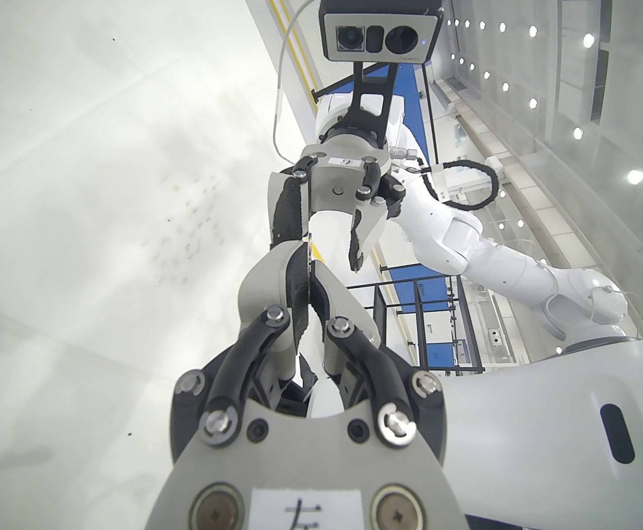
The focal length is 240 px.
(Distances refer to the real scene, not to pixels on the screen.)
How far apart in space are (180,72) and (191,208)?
0.159 m

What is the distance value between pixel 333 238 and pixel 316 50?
1.800 meters

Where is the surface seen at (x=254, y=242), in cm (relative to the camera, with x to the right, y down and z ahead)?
(-8.4, -3.3, 34.6)

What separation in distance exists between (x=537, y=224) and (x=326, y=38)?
673.3 cm

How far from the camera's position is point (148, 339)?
7.69 inches

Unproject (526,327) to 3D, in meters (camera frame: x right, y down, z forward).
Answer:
(3.889, 1.131, 4.165)

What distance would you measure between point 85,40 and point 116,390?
27.8cm

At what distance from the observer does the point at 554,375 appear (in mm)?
338

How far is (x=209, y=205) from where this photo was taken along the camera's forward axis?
0.902 feet

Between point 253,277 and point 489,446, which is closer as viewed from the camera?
point 253,277

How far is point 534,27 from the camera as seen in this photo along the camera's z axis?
3930 millimetres

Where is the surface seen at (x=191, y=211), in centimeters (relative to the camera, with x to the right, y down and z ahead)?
(-12.8, -5.7, 25.0)

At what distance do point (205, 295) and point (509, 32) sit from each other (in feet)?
25.518

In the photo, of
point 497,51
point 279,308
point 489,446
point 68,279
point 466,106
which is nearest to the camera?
point 279,308

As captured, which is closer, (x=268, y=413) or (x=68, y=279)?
(x=268, y=413)

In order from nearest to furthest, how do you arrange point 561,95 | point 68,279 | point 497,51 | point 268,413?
1. point 268,413
2. point 68,279
3. point 561,95
4. point 497,51

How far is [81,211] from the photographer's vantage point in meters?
0.163

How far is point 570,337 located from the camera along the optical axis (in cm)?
39.3

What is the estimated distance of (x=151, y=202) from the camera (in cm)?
21.2

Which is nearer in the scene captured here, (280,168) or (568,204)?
(280,168)

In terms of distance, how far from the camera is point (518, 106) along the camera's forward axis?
4964mm

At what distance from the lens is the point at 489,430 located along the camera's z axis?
1.099 feet

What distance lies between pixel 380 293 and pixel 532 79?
5945mm
